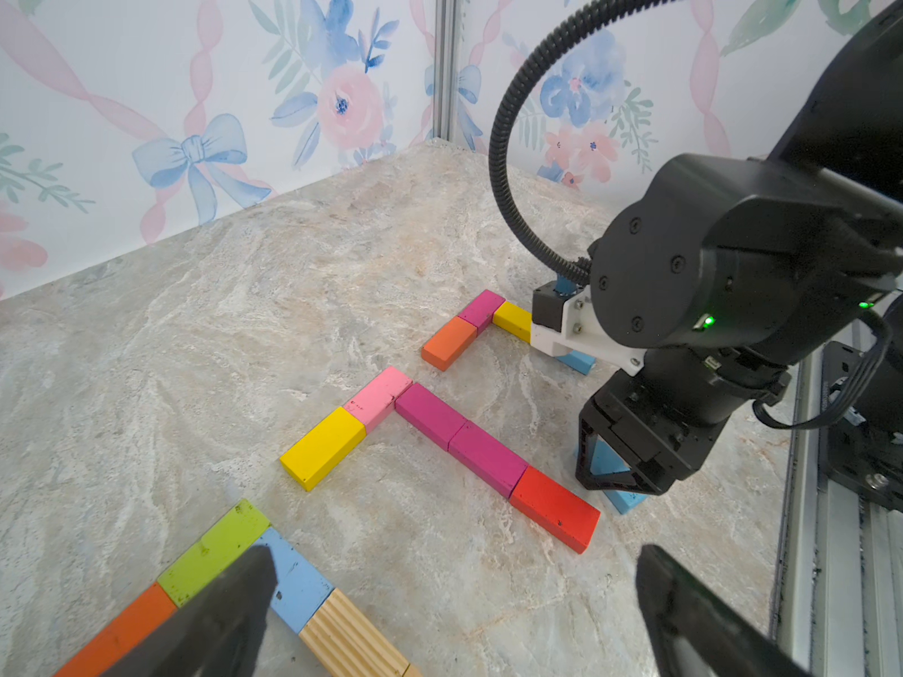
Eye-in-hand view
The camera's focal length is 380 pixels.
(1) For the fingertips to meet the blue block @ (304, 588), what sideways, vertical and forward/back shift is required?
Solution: That's 9.4 cm left, 14.3 cm down and 8.2 cm forward.
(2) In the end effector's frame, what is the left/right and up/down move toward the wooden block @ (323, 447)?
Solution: To center the wooden block @ (323, 447) on the tool axis, the gripper moves 10.4 cm left and 11.4 cm down.
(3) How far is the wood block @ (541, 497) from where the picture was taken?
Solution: Roughly 28.3 cm.
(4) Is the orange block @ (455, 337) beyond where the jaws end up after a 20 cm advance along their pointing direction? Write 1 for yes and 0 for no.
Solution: 1
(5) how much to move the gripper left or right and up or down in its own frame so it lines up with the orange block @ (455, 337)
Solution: In the tool frame, pointing the fingers straight at the orange block @ (455, 337) calls for a shift of 0.2 cm left and 8.3 cm down.
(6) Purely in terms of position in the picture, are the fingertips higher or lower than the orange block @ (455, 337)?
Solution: The fingertips are lower in the picture.
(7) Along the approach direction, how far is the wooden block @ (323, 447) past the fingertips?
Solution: 16.9 cm forward.
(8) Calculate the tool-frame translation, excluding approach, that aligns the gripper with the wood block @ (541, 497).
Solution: To line the gripper up with the wood block @ (541, 497) in its own frame, it should move 6.3 cm right and 13.5 cm down.
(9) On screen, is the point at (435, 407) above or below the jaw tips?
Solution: In the photo, the point at (435, 407) is above the jaw tips.
